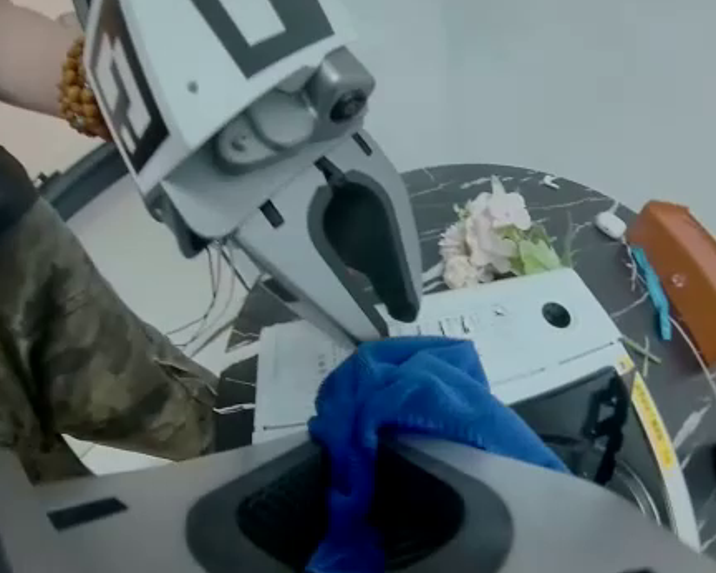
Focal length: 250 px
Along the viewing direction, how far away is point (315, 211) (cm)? approx. 10.9 cm
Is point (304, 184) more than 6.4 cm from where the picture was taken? yes
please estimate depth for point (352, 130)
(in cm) approx. 11.8 cm
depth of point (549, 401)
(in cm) approx. 11.3 cm
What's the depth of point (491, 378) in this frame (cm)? approx. 12.8 cm
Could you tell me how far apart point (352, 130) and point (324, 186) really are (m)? approx. 0.037 m
